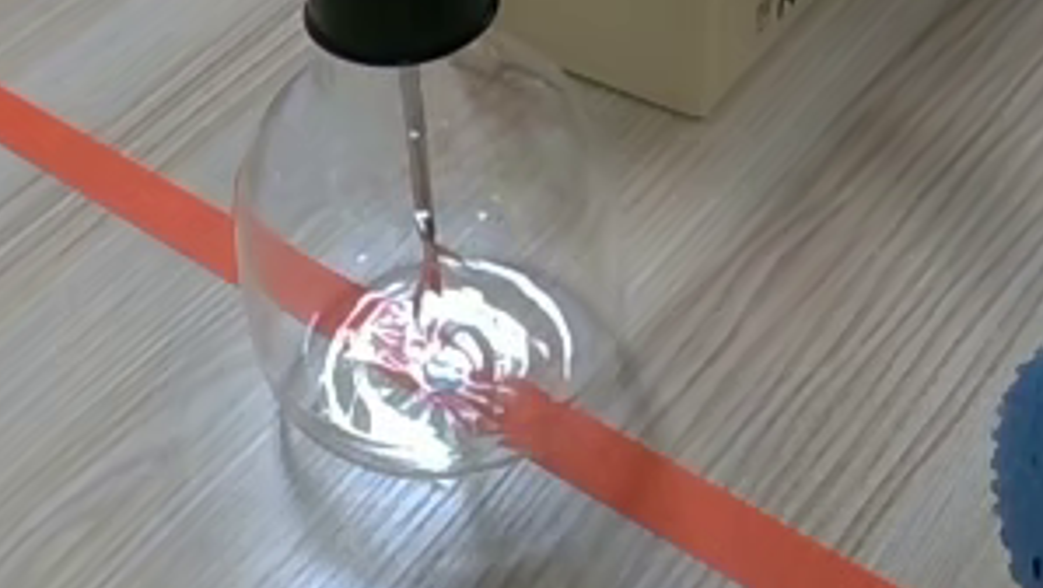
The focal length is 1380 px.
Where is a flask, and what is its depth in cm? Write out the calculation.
Pixel: (418, 215)
Edges: (243, 164), (568, 94)
Apparent span = √((568 - 243)² + (164 - 94)²) = 332 px
Physical span ≈ 7.6 cm
Distance = focal length × physical span / apparent span = 1380 × 7.6 / 332 = 31.6 cm
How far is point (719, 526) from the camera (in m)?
0.325
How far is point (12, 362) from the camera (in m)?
0.393
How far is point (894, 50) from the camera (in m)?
0.424
